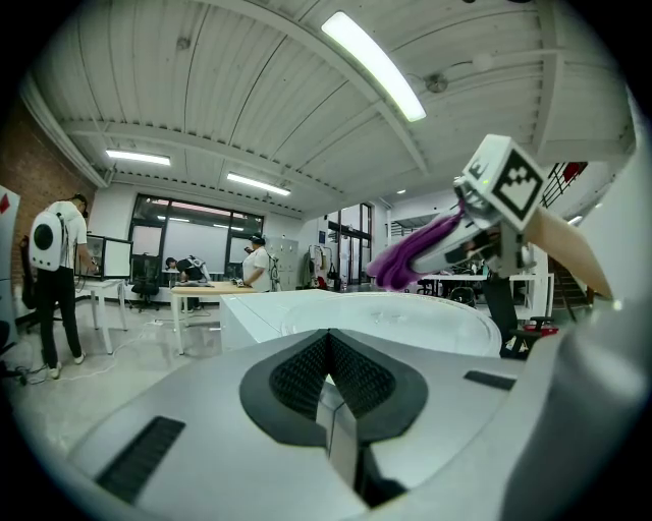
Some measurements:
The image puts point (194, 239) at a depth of 10.6 feet.
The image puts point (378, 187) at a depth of 9.9 feet.
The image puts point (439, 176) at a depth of 7.0 feet.
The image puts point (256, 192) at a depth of 11.9 feet.
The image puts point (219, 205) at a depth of 11.6 feet.
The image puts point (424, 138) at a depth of 5.4 feet.
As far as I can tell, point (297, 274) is 15.9 feet from the camera.
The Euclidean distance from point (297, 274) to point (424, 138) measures 14.9 feet.
